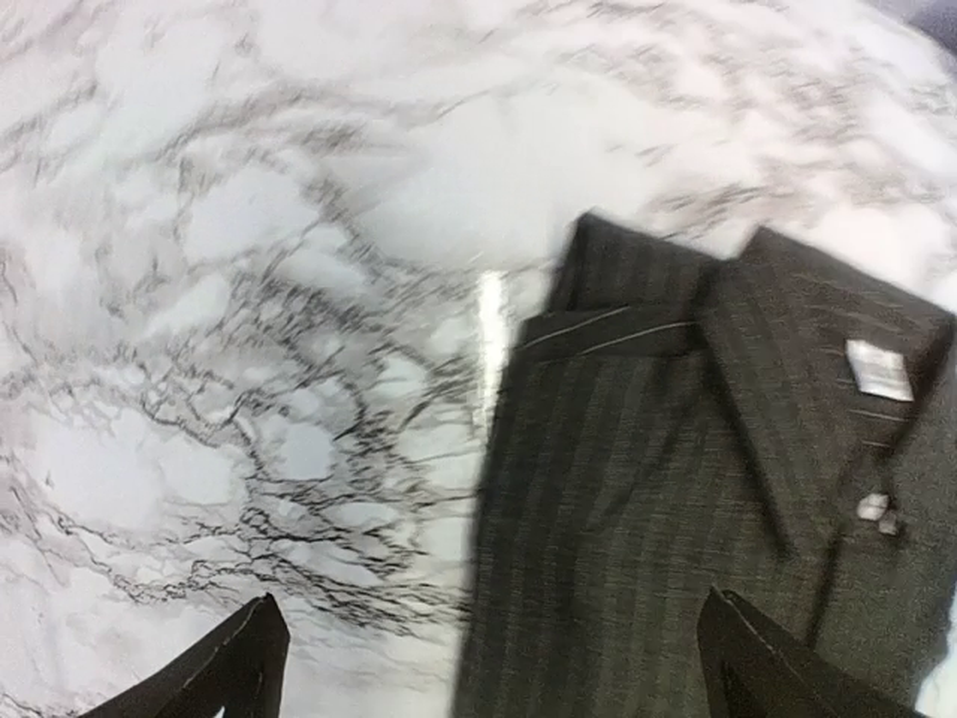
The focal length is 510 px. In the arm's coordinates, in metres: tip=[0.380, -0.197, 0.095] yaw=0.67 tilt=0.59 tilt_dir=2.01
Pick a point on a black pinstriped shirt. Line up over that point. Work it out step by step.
Black pinstriped shirt: pixel (690, 445)
Where the gripper would land: (458, 548)
Offset right in the image: about 0.078 m
Offset up in the image: about 0.035 m
Image right, in the arm's axes = (cos(yaw), sin(yaw)) = (cos(0.67), sin(0.67)) = (0.784, 0.621)
Image up, in the arm's axes = (-sin(yaw), cos(yaw)) = (-0.621, 0.784)
Move = offset right * image right + offset up * image up = 0.078 * (0.784, 0.621) + 0.035 * (-0.621, 0.784) = (0.039, 0.076) m
New position = tip + move = (0.380, -0.197) + (0.039, 0.076) = (0.419, -0.121) m
Distance to move = sqrt(0.039^2 + 0.076^2) = 0.085 m
Lined up already (within 0.02 m)? 0.085 >= 0.02, so no
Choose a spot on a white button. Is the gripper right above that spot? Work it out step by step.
White button: pixel (875, 504)
Where the gripper would land: (458, 548)
Offset right in the image: about 0.161 m
Offset up in the image: about 0.005 m
Image right, in the arm's axes = (cos(yaw), sin(yaw)) = (cos(0.67), sin(0.67)) = (0.784, 0.621)
Image up, in the arm's axes = (-sin(yaw), cos(yaw)) = (-0.621, 0.784)
Move = offset right * image right + offset up * image up = 0.161 * (0.784, 0.621) + 0.005 * (-0.621, 0.784) = (0.123, 0.104) m
New position = tip + move = (0.380, -0.197) + (0.123, 0.104) = (0.503, -0.093) m
Distance to move = sqrt(0.123^2 + 0.104^2) = 0.161 m
Lined up (within 0.02 m)? 0.161 >= 0.02, so no
